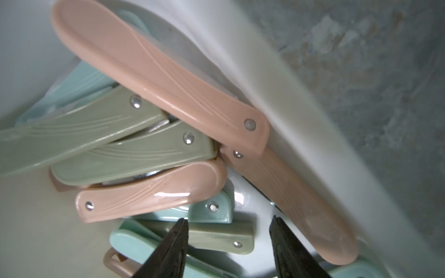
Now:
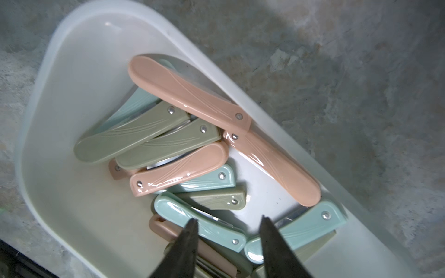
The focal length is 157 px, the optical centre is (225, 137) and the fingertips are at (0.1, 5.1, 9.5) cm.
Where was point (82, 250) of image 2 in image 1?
out of view
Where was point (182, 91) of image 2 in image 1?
[154, 72]
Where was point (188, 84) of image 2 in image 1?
[168, 60]
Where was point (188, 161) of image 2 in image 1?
[162, 184]
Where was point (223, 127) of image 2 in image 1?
[220, 140]
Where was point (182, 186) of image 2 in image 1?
[154, 213]
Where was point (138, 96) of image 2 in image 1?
[84, 72]
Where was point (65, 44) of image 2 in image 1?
out of view
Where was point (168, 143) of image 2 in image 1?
[131, 154]
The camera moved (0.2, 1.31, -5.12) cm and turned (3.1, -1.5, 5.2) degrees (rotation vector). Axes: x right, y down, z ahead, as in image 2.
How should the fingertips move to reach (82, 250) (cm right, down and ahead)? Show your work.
In image 1: out of view, so can't triangulate
Estimated depth ≈ 12.8 cm
Right of the camera ≈ -11.7 cm
Down from the camera ≈ 8.7 cm
From the fingertips = (right, down, depth) - fingertips = (-11.7, 8.7, 12.8) - (0.1, 5.1, 9.5) = (-11.8, 3.6, 3.3) cm
Between the fingers? no
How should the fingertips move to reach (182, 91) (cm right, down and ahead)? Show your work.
In image 1: (154, 72)
Lens distortion: small
Without the rotation = (154, 72) rotated by (-3.1, 1.5, -5.2) degrees = (155, 89)
Parallax in x = 155 - 182 = -27 px
Pixels from centre = 155 - 225 = -70 px
Depth = (focal length × move right - pixels from centre × move ahead) / parallax = (157 × 0.2 - (-70) × (-5.12)) / (-27) = (31.4 - 358.4) / (-27) = -327 / (-27) = 12.1 cm
Right of the camera ≈ -3.4 cm
Down from the camera ≈ -3.3 cm
From the fingertips = (right, down, depth) - fingertips = (-3.4, -3.3, 12.1) - (0.1, 5.1, 9.5) = (-3.5, -8.4, 2.6) cm
Between the fingers? no
